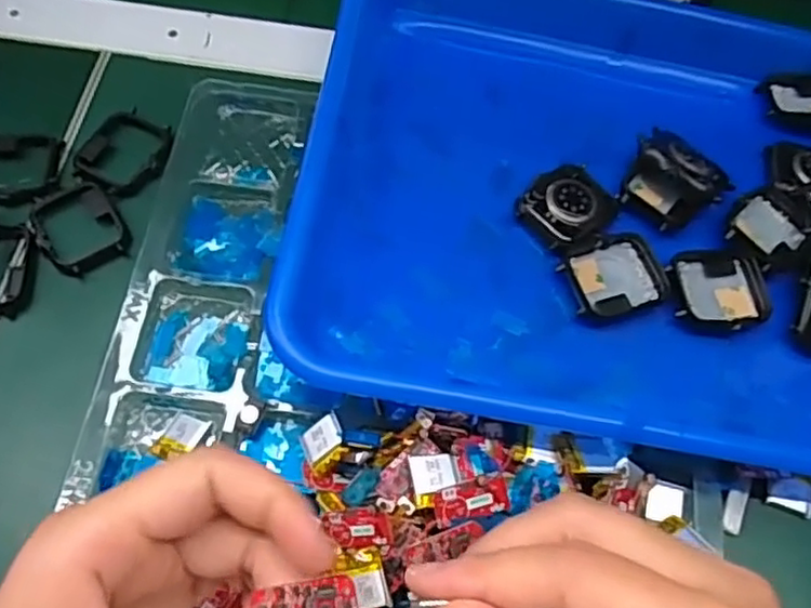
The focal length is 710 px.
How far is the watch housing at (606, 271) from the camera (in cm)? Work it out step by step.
Edge pixels: (577, 312), (664, 271)
Real span ≈ 4.2 cm
Apparent span = √((664 - 577)² + (312 - 271)²) = 96 px
Distance from the camera = focal length × real span / apparent span = 710 × 4.2 / 96 = 31.1 cm
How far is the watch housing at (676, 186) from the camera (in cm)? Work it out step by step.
Edge pixels: (637, 140), (721, 200)
Real span ≈ 4.8 cm
Apparent span = √((721 - 637)² + (200 - 140)²) = 103 px
Distance from the camera = focal length × real span / apparent span = 710 × 4.8 / 103 = 33.1 cm
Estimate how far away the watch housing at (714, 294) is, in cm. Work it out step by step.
Edge pixels: (677, 290), (766, 290)
Real span ≈ 4.0 cm
Apparent span = 766 - 677 = 89 px
Distance from the camera = focal length × real span / apparent span = 710 × 4.0 / 89 = 31.9 cm
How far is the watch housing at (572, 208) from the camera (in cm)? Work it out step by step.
Edge pixels: (536, 177), (597, 235)
Real span ≈ 3.9 cm
Apparent span = √((597 - 536)² + (235 - 177)²) = 84 px
Distance from the camera = focal length × real span / apparent span = 710 × 3.9 / 84 = 33.0 cm
